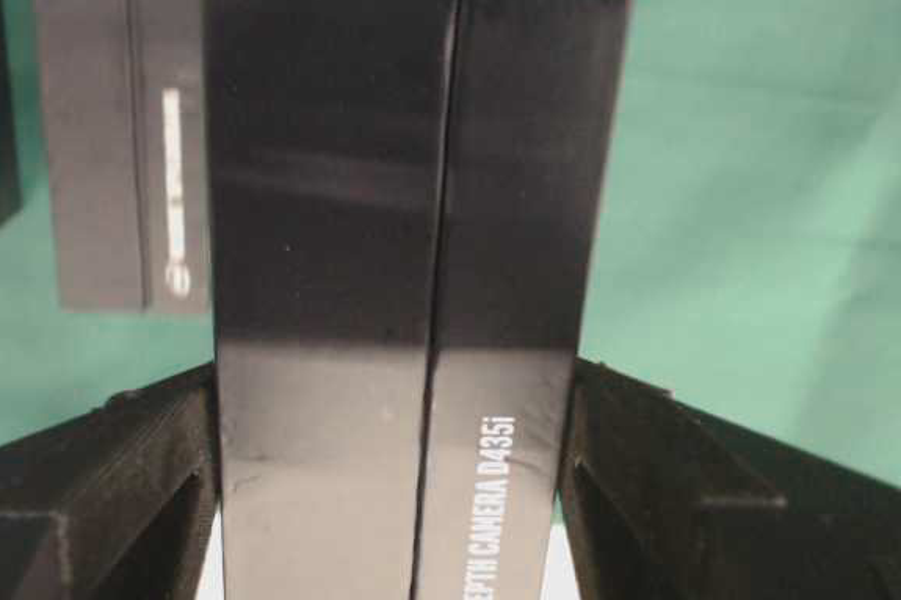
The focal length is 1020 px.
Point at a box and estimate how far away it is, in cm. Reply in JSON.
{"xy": [408, 276], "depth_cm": 13.4}
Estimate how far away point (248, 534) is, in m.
0.153
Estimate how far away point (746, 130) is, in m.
0.435
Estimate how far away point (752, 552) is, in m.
0.085
